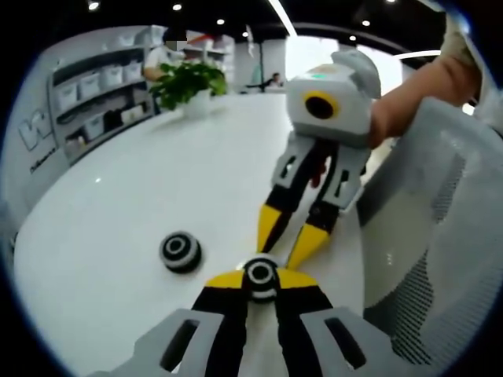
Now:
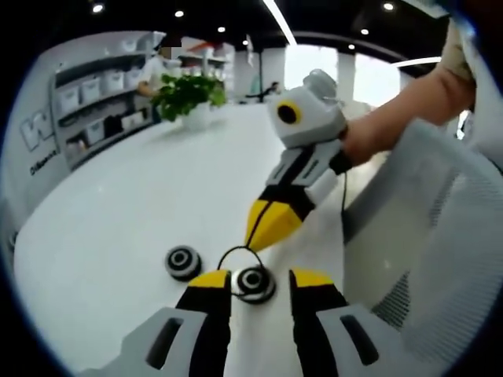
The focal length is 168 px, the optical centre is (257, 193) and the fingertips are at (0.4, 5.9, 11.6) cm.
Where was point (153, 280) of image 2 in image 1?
[147, 271]
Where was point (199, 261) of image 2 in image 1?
[198, 248]
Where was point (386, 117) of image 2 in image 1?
[396, 103]
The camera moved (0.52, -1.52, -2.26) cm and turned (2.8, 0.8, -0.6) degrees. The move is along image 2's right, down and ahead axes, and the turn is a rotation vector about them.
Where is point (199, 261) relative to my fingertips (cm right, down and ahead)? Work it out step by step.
Same point in image 1: (198, 248)
Lens distortion: small
Corrected for the turn = (198, 248) rotated by (-2.8, -0.8, 0.6) degrees = (194, 257)
Disparity in x = 194 - 199 = -5 px, too small to triangulate
Depth by eye ≈ 17.1 cm
Right of the camera ≈ -6.6 cm
Down from the camera ≈ 7.7 cm
Offset = (right, down, depth) - fingertips = (-6.6, 7.7, 17.1) - (0.4, 5.9, 11.6) = (-7.0, 1.8, 5.5) cm
Would closing now pinch that exact spot? no
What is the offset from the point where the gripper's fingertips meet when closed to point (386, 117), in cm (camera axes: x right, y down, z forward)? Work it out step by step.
Same point in image 1: (396, 103)
Lens distortion: too large to triangulate
Depth by eye ≈ 16.1 cm
Right of the camera ≈ 17.7 cm
Down from the camera ≈ -10.4 cm
Offset = (right, down, depth) - fingertips = (17.7, -10.4, 16.1) - (0.4, 5.9, 11.6) = (17.3, -16.3, 4.5) cm
Would closing now pinch that exact spot? no
